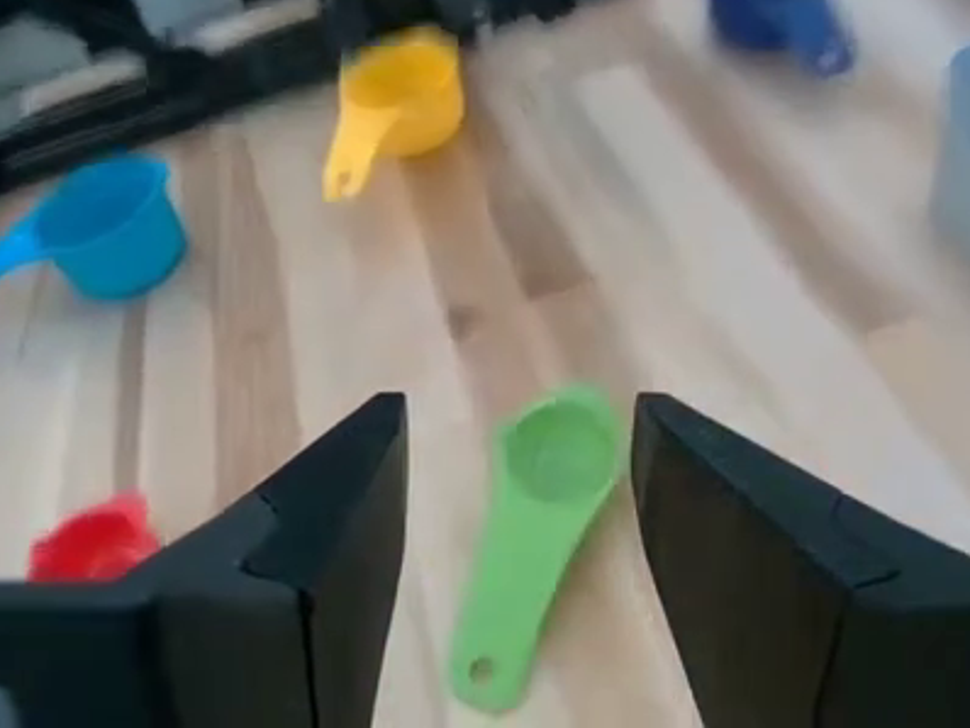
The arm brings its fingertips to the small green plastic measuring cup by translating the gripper 4 cm to the right, 13 cm down and 20 cm forward.
